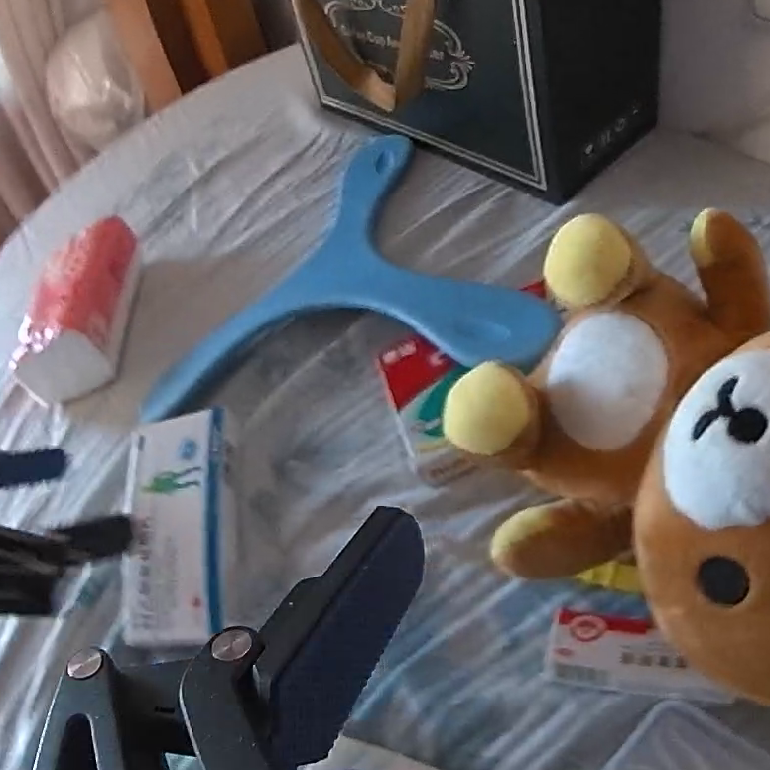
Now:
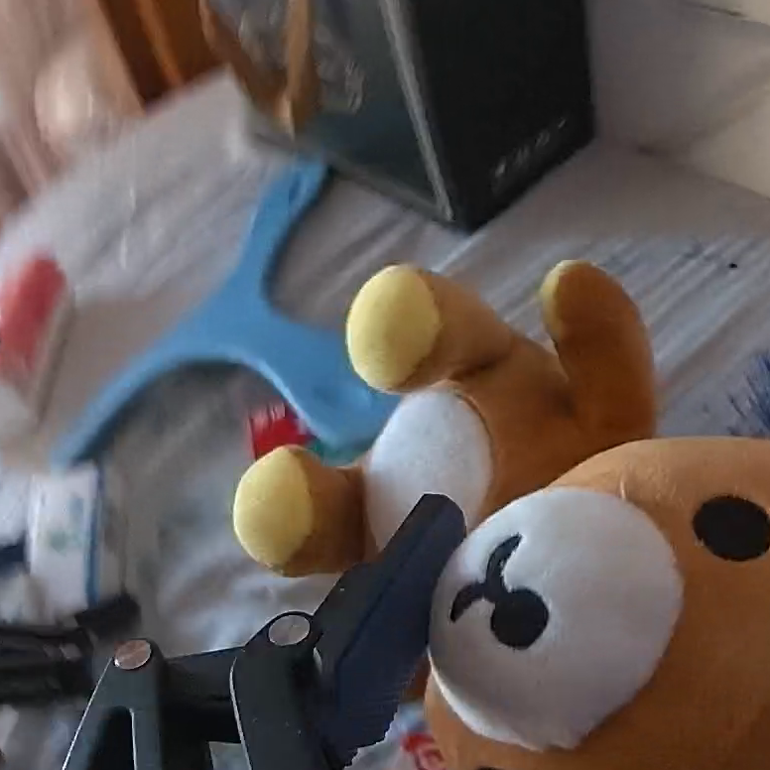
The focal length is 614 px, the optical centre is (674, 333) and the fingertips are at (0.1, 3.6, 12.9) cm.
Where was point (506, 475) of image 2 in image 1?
[680, 364]
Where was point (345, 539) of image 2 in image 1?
[540, 432]
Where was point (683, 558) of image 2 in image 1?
out of view
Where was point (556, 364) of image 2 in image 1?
[695, 288]
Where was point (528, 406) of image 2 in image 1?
[681, 317]
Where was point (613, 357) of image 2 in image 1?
[747, 278]
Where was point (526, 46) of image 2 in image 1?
[616, 43]
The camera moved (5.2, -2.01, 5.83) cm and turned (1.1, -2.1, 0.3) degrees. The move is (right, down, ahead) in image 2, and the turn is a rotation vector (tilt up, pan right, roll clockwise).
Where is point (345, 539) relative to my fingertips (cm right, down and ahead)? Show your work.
Match in image 1: (540, 432)
Lens distortion: too large to triangulate
Estimated depth ≈ 13.5 cm
Right of the camera ≈ -8.4 cm
Down from the camera ≈ 5.3 cm
From the fingertips = (right, down, depth) - fingertips = (-8.4, 5.3, 13.5) - (0.1, 3.6, 12.9) = (-8.5, 1.7, 0.6) cm
Would closing now pinch that exact spot? no
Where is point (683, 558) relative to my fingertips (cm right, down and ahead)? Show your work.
Match in image 1: out of view, so can't triangulate
Estimated depth ≈ 9.2 cm
Right of the camera = (x - centre x) × depth / focal length = (683 - 674) × 9.2 / 614 = 0.1 cm
Down from the camera = (y - centre y) × depth / focal length = (558 - 333) × 9.2 / 614 = 3.4 cm
From the fingertips = (right, down, depth) - fingertips = (0.1, 3.4, 9.2) - (0.1, 3.6, 12.9) = (0.0, -0.2, -3.7) cm
Would closing now pinch that exact spot? maybe
